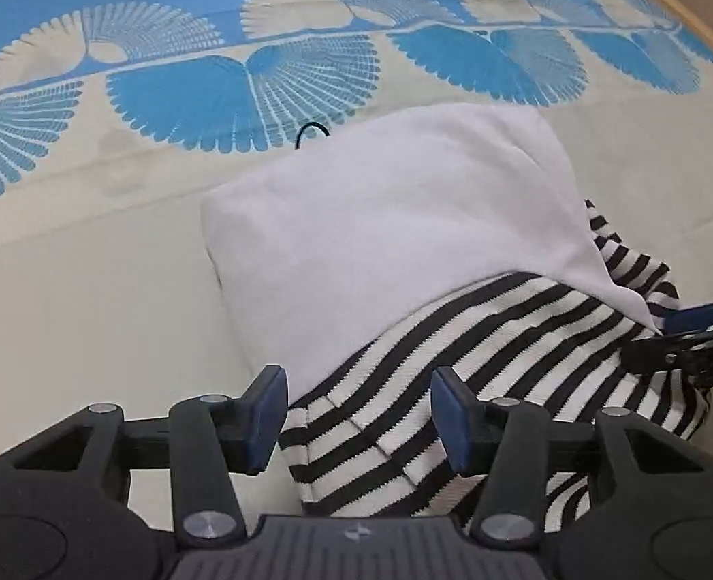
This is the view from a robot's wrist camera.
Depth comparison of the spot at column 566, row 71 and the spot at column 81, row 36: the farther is the spot at column 566, row 71.
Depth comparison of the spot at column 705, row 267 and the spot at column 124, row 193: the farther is the spot at column 705, row 267.
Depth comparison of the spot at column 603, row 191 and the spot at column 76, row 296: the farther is the spot at column 603, row 191.
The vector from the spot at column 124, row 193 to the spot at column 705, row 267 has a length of 0.495 meters.
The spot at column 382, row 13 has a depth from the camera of 0.534 meters.
